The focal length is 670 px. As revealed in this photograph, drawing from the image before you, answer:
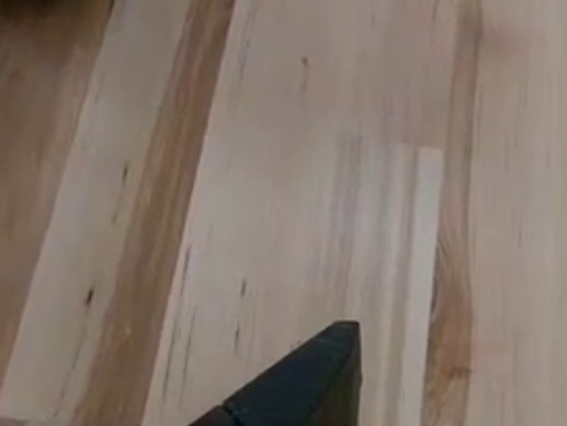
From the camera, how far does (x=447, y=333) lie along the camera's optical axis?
227mm

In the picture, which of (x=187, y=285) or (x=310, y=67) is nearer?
(x=187, y=285)

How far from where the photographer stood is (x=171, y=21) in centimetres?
27.4

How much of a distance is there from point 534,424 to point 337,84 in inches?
5.71

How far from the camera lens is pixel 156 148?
255 mm

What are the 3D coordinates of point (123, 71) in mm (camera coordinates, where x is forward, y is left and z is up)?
(266, 57, 52)

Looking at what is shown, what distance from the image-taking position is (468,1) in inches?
10.79

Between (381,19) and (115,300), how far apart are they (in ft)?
0.480

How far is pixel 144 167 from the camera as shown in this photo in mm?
253

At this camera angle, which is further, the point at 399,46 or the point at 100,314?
the point at 399,46

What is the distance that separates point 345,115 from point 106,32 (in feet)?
0.311

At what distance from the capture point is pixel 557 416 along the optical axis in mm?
215

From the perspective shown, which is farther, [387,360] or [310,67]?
[310,67]

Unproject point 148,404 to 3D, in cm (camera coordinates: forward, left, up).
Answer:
(22.4, 4.2, -6.1)

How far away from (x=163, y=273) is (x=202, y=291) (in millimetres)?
15

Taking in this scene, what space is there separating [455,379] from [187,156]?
0.123 metres

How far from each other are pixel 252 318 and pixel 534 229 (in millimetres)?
107

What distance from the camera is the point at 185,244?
0.243m

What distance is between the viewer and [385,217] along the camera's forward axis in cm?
24.3

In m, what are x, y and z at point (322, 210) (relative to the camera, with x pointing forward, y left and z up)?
(0.244, -0.015, 0.001)

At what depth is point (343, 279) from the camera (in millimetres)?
236
